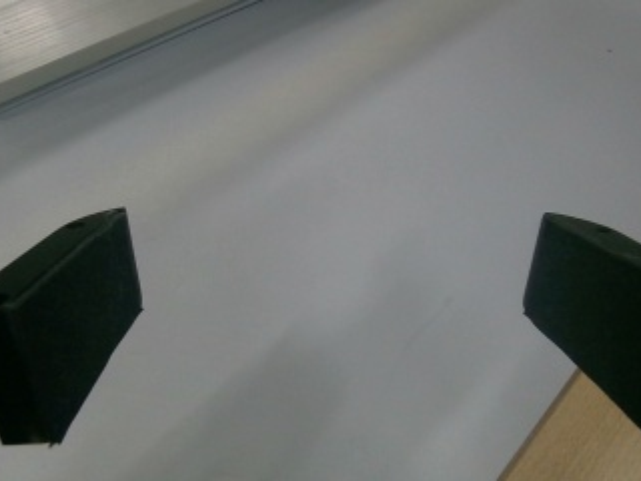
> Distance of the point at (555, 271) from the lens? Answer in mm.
92 mm
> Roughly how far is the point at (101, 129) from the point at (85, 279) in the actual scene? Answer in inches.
5.9 in
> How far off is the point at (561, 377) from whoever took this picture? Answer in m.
0.148 m
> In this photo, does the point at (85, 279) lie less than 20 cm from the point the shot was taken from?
Yes
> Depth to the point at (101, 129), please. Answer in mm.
202 mm
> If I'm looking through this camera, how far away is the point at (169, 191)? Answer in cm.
18.3 cm
